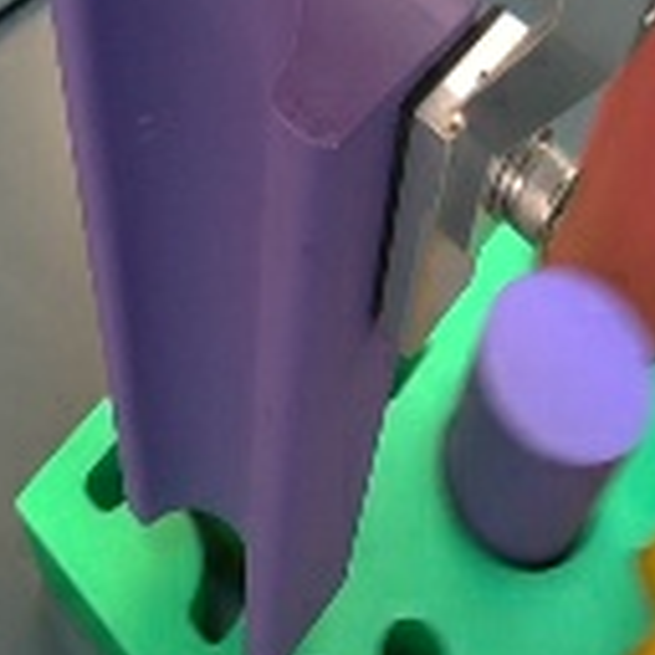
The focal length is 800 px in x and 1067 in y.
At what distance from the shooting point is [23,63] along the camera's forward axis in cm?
40.6

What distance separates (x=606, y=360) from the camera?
0.778 feet

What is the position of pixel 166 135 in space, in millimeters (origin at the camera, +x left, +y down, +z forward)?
(30, -27, 147)

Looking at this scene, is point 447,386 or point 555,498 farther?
point 447,386

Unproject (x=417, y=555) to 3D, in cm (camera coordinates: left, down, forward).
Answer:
(-2.8, 5.4, 25.9)

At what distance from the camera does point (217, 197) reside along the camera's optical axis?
6.13 inches

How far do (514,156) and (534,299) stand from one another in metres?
0.137

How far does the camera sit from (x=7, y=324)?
337 mm

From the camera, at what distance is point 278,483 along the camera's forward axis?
15.3 centimetres

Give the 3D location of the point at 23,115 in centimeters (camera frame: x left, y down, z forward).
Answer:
(15.4, -8.1, 39.1)

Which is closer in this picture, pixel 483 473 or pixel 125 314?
pixel 125 314

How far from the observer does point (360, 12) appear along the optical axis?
10.9 cm

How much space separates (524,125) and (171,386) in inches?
4.43

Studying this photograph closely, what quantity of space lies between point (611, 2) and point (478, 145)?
0.021 meters

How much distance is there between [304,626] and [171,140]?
0.369 feet

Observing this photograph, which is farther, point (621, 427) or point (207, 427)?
point (621, 427)

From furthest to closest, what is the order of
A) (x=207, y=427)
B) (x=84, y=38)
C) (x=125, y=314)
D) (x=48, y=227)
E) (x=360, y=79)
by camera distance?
(x=48, y=227)
(x=207, y=427)
(x=125, y=314)
(x=84, y=38)
(x=360, y=79)

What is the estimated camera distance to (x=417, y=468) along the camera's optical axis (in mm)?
272

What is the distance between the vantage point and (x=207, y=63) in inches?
5.33

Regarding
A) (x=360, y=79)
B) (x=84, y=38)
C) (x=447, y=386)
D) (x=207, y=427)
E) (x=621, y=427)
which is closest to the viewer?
(x=360, y=79)

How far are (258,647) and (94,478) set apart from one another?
0.289 feet

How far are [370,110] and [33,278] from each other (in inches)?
11.11

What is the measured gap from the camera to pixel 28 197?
0.368 metres
